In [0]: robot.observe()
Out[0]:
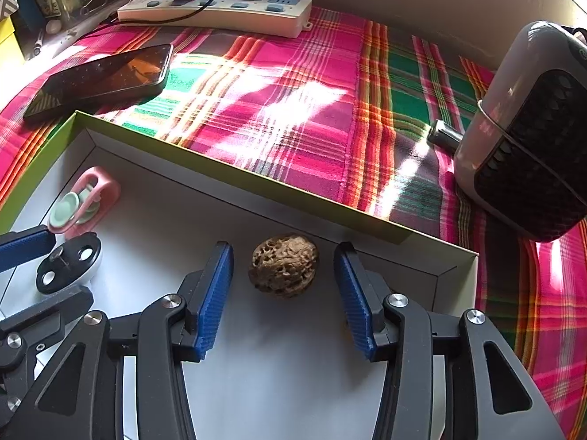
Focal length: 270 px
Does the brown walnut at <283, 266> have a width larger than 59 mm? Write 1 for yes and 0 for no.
0
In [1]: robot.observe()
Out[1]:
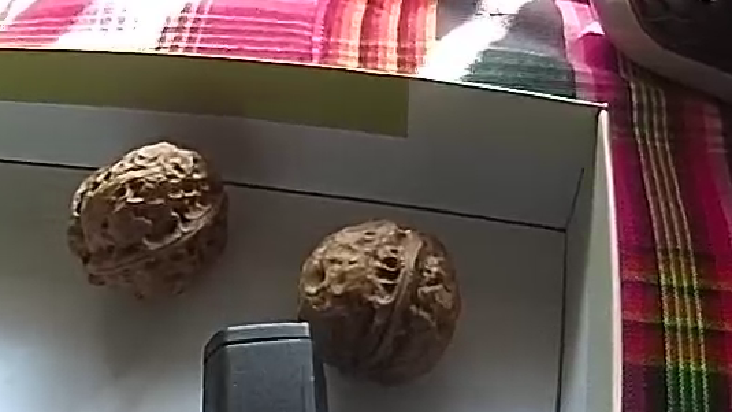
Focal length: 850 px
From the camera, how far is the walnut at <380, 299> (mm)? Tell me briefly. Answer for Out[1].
The walnut at <380, 299> is at a depth of 136 mm.
